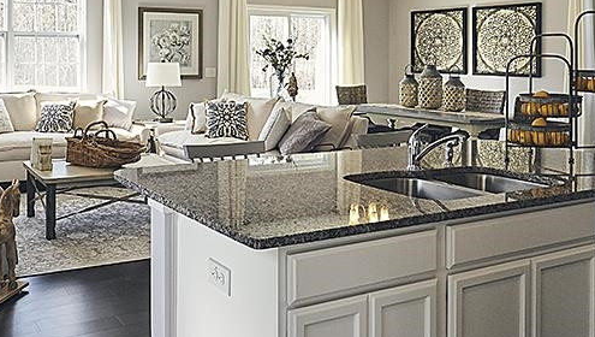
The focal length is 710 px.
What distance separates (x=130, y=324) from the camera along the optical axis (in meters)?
3.49

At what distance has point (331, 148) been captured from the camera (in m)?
6.27

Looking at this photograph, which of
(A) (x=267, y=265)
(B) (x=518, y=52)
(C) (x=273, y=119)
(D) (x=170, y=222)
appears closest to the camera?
(A) (x=267, y=265)

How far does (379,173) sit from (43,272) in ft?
7.67

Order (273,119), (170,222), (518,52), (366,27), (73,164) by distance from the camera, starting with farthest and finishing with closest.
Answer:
(366,27), (518,52), (273,119), (73,164), (170,222)

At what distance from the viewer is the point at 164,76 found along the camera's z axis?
774cm

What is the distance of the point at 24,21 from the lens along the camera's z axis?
7.36 meters

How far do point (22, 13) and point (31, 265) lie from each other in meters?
4.04

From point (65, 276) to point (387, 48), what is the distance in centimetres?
742

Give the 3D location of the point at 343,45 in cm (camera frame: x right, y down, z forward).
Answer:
(60, -170, 1000)

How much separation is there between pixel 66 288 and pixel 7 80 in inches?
165

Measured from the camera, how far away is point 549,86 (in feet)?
29.3

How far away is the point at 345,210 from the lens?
2176 mm

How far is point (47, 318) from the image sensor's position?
11.4 feet

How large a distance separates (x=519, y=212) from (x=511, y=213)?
43 millimetres

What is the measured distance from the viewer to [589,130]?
821 cm

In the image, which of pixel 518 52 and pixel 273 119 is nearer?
pixel 273 119

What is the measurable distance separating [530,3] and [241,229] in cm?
770

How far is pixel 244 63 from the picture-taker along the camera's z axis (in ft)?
29.3

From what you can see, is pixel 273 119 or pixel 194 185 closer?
pixel 194 185

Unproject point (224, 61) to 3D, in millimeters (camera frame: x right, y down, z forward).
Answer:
(-917, -1324, 8788)

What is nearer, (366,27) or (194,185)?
(194,185)

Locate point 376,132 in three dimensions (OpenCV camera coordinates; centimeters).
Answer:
(80, -39, 784)
